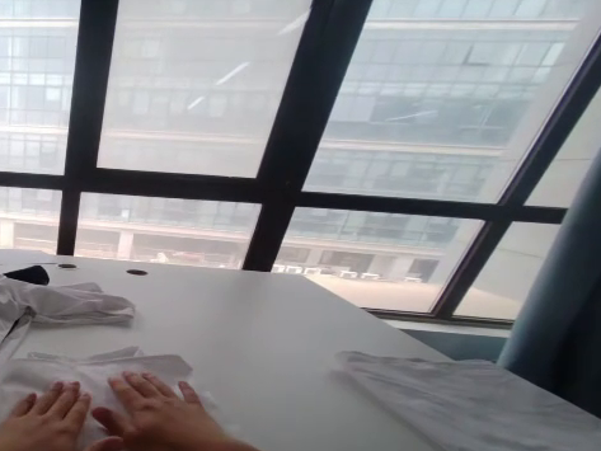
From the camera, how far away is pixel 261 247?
193.9 cm

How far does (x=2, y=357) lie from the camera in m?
0.435

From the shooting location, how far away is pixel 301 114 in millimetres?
1805

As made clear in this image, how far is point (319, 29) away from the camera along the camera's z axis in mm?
1786

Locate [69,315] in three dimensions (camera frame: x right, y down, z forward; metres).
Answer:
(-0.358, 0.199, 0.630)

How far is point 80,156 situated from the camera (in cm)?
146.5

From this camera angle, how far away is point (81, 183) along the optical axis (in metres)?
1.506

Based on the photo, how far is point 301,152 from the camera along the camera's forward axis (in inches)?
73.32

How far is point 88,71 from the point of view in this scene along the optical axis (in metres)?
1.411

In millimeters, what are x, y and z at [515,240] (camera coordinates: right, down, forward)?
(1443, 223, 4436)

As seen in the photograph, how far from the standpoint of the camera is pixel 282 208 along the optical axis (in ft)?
6.181
